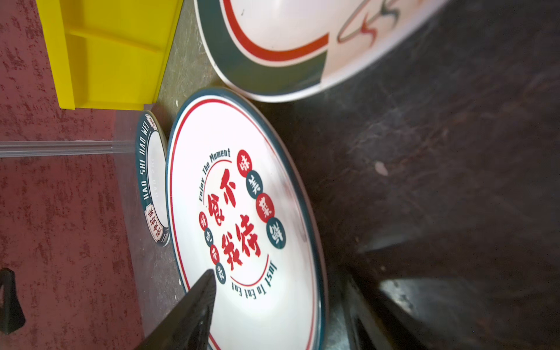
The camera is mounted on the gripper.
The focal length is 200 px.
[request] If this photo were flipped vertically, which side would the yellow plastic bin seen at (109, 39) be on, right or left?
[reply] left
[request] Turning the picture 90 degrees clockwise into portrait, which half would hold the yellow plastic bin seen at (109, 39), the bottom or top?
[reply] top
